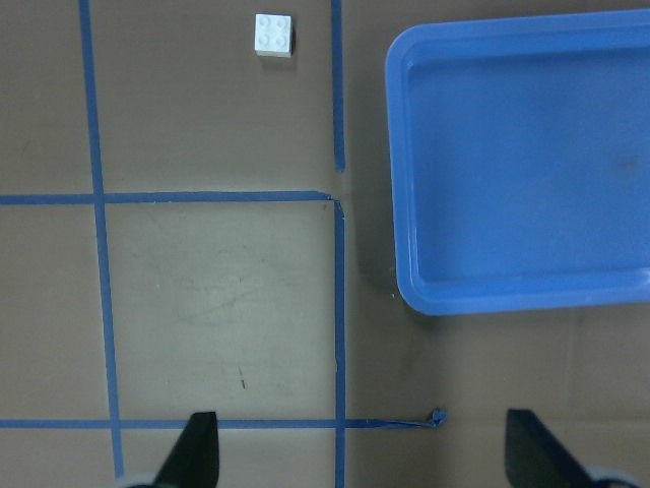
Depth-wise, along the approach, the blue tray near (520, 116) lies in front of the fingers by 12 inches.
For the fingers to line up with the blue tray, the hand should shift 7 inches right.
To center the white block on the tool axis, the gripper moves 3 inches left and 9 inches up.
